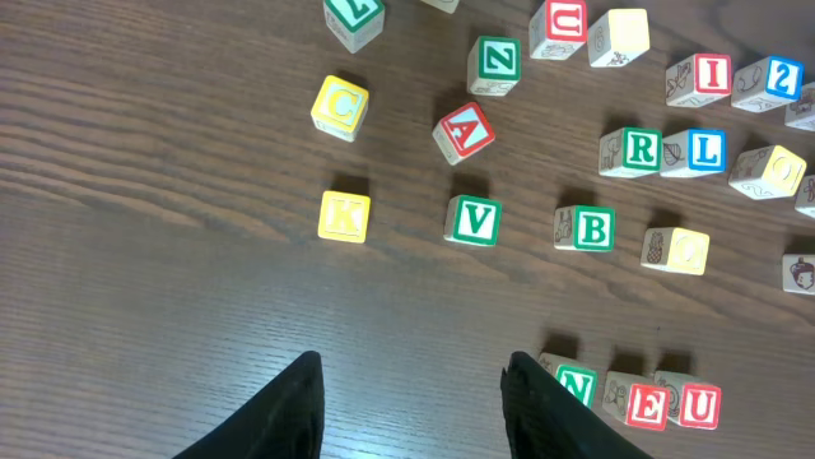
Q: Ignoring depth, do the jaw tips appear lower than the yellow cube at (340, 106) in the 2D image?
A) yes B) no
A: A
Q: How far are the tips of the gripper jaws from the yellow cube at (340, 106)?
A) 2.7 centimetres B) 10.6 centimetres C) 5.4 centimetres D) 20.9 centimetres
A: D
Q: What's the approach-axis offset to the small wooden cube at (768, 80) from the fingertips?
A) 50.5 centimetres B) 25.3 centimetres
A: B
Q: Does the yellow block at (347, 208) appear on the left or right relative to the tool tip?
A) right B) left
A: B
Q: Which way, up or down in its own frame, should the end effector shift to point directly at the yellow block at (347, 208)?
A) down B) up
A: A
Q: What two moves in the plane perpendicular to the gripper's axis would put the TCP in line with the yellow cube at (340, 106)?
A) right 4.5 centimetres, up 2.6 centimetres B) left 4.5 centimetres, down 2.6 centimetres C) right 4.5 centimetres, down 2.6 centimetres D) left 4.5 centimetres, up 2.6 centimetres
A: D
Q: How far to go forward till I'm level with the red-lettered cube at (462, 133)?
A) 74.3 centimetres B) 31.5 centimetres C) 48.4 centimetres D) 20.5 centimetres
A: D
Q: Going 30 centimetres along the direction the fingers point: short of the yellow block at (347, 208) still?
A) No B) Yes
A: A
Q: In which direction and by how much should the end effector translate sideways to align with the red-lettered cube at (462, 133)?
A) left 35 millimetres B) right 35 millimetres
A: B
